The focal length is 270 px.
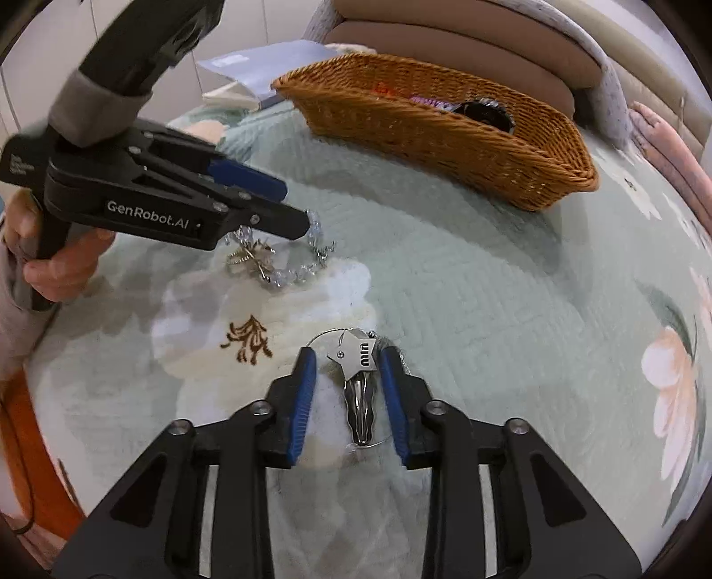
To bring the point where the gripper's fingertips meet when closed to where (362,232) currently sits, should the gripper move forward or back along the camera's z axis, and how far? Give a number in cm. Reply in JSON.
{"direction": "forward", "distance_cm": 4.4}

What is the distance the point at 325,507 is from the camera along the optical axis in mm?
92

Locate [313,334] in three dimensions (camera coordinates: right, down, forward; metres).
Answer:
(-0.017, 0.025, 0.137)

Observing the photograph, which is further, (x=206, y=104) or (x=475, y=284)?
(x=206, y=104)

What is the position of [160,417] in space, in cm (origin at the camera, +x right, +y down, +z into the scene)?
(-10.0, 7.1, 10.9)

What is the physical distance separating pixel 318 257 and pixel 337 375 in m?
0.071

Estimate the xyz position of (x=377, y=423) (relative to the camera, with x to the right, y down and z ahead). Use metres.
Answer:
(0.014, 0.063, 0.114)

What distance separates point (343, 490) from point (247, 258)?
5.47 inches

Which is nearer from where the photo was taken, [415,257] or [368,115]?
[415,257]

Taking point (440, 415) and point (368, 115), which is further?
point (368, 115)

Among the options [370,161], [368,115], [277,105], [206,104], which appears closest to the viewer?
[368,115]

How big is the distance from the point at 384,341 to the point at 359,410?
1.44 inches

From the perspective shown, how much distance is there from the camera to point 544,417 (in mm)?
107

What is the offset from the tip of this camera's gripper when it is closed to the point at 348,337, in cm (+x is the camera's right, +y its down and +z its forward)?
(0.0, -1.2, 0.0)

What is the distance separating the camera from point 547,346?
0.129 m

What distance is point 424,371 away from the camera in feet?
0.415

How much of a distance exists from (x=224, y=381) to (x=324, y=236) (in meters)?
0.105

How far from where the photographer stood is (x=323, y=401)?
0.393 feet

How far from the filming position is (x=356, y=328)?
139 millimetres

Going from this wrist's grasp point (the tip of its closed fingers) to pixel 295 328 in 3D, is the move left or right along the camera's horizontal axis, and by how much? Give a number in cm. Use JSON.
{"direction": "left", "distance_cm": 2.8}

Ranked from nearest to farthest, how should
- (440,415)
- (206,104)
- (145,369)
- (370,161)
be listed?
(440,415)
(145,369)
(370,161)
(206,104)

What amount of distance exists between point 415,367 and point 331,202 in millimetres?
124

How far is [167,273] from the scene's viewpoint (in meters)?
0.158

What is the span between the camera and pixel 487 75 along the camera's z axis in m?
0.398

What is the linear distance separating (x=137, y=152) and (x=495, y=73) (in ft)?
2.083

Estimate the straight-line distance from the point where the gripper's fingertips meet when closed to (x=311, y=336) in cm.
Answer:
2.3

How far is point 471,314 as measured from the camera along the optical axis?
5.59 inches
